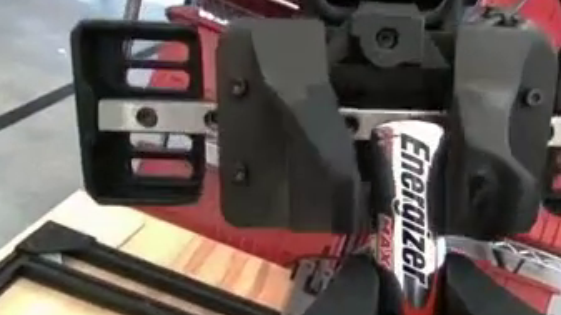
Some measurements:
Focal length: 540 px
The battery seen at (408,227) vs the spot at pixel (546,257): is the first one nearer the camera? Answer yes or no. Yes.
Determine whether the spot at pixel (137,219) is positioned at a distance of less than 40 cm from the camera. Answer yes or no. No.
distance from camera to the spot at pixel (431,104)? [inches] 7.1
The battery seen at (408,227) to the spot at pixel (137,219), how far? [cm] 78.0
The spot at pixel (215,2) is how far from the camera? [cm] 166.9
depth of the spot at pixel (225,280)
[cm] 75.6
